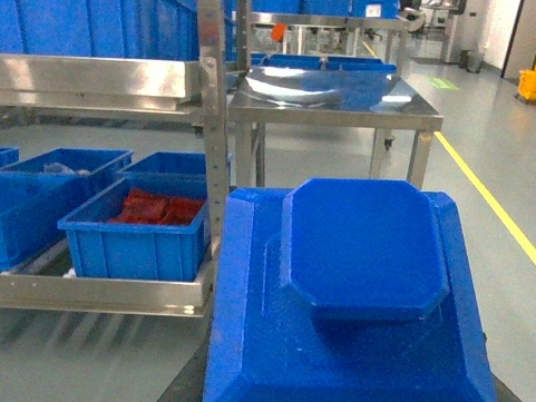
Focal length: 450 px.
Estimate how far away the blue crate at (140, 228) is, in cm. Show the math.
Physical size ≈ 38.2 cm
Edge pixels: (59, 225), (208, 231)
Size in pixels = √((208 - 59)² + (231 - 225)²) = 149 px
Distance = focal length · physical size / size in pixels = 450 · 38.2 / 149 = 115.4 cm
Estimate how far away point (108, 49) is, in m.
0.895
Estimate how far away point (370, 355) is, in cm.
6.7
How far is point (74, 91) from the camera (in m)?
0.913
